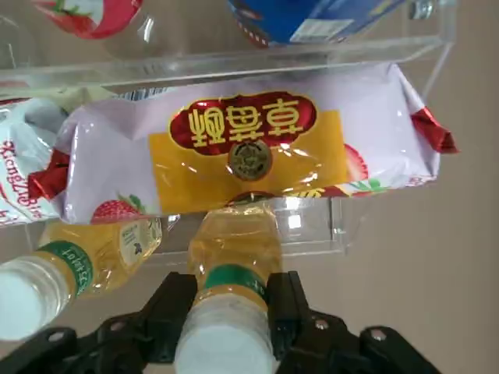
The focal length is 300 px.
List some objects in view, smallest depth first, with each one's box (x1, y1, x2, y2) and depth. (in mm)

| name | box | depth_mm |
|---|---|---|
| blue box | [228, 0, 405, 46] | 97 |
| white snack package | [0, 98, 67, 228] | 134 |
| red strawberry container | [32, 0, 166, 58] | 284 |

